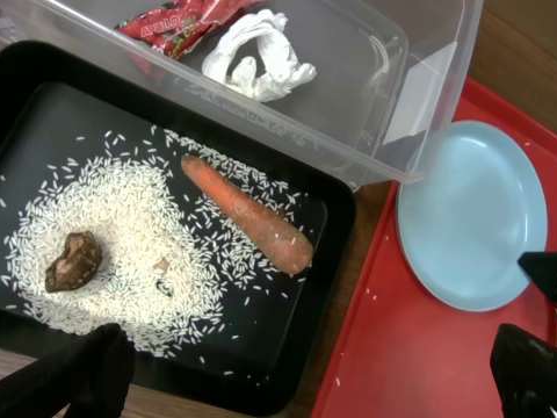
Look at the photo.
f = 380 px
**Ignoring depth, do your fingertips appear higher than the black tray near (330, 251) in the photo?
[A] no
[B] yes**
A

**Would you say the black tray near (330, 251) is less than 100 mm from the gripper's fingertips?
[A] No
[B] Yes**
A

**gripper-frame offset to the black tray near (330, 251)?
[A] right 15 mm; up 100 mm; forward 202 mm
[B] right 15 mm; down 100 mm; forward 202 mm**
B

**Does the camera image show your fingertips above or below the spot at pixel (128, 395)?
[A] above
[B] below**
A

